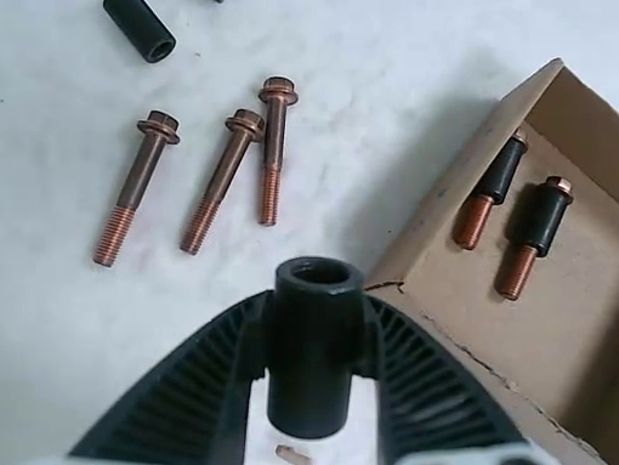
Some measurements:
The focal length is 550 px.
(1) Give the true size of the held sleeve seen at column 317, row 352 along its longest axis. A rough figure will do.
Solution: approximately 42 mm
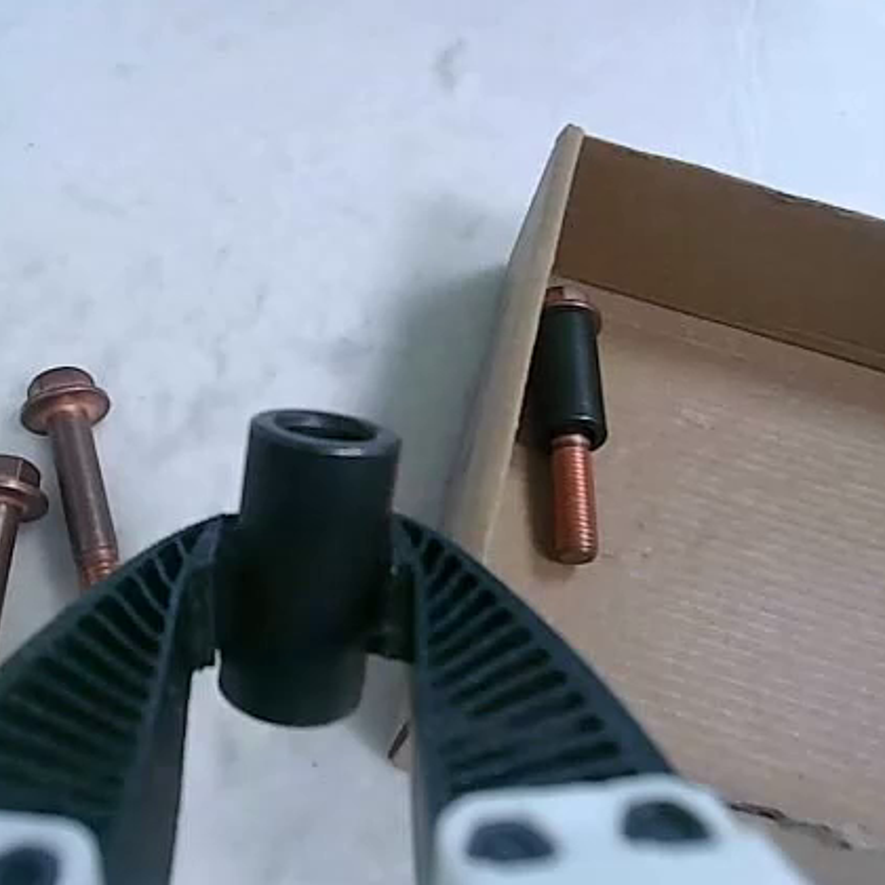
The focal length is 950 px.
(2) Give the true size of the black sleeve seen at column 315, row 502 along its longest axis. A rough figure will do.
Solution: approximately 42 mm
